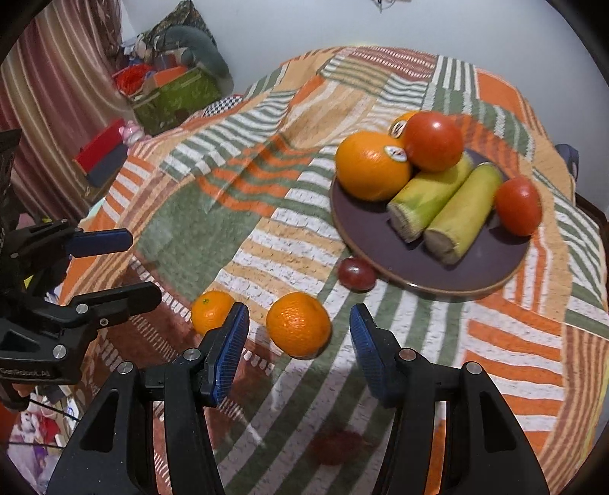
Q1. Which side of the smaller mandarin located at column 211, row 310, right or left as the camera sees it, would you poke so that it slides closer to the small red fruit located at column 357, row 275?
Options: right | left
A1. left

Q2. If the green box located at column 175, row 99 were shoved to the left across the picture, would it head toward the middle or the edge?
Options: the edge | the middle
A2. the edge

